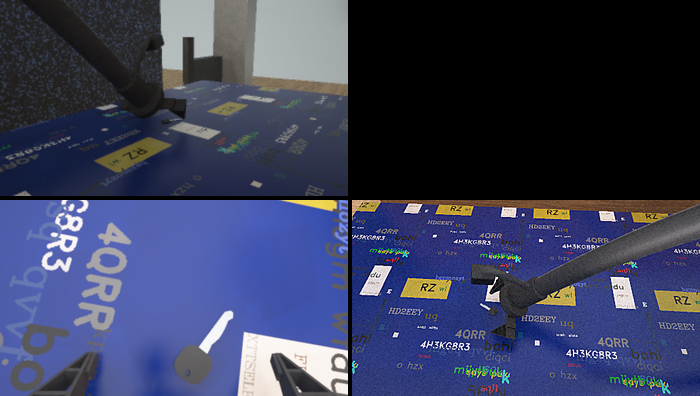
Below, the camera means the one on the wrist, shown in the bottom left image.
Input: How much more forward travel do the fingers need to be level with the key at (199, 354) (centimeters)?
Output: 0.7
